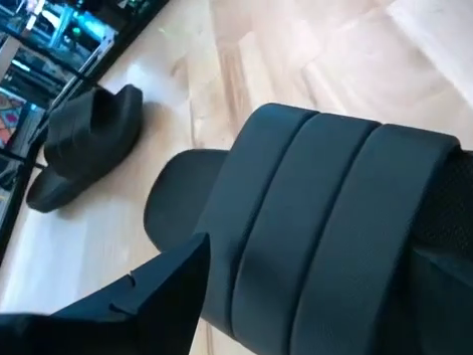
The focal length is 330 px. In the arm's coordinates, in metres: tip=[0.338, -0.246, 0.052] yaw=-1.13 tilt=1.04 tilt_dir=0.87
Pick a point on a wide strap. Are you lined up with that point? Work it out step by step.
Wide strap: at (330, 201)
Where the gripper would land if lowered straight down: (293, 241)
Error right in the image: about 0.015 m
Error up in the image: about 0.009 m
Image right, in the arm's axes = (cos(yaw), sin(yaw)) = (cos(-1.13), sin(-1.13)) = (0.427, -0.904)
Image up, in the arm's axes = (-sin(yaw), cos(yaw)) = (0.904, 0.427)
Move = error right * image right + error up * image up = 0.015 * (0.427, -0.904) + 0.009 * (0.904, 0.427) = (0.015, -0.010) m
New position = tip + move = (0.338, -0.246) + (0.015, -0.010) = (0.353, -0.256) m
Distance to move = sqrt(0.015^2 + (-0.010)^2) = 0.018 m
Lined up (within 0.02 m)? 0.018 < 0.02, so yes
